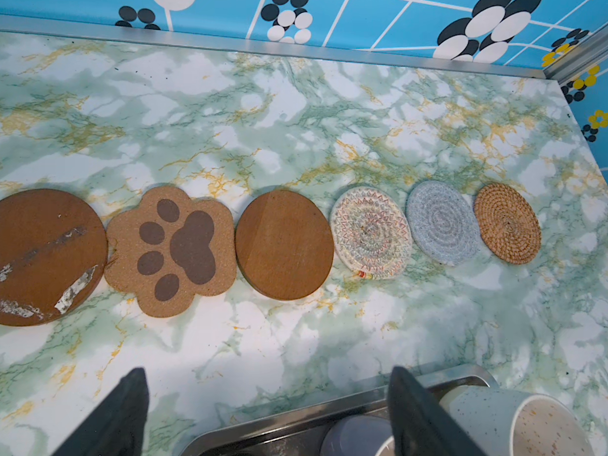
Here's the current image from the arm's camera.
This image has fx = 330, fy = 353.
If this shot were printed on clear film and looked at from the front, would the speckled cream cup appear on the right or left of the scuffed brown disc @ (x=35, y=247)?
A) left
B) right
B
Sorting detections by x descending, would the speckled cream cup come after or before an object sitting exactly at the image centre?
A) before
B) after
A
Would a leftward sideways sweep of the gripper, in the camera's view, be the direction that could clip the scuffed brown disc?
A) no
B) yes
B
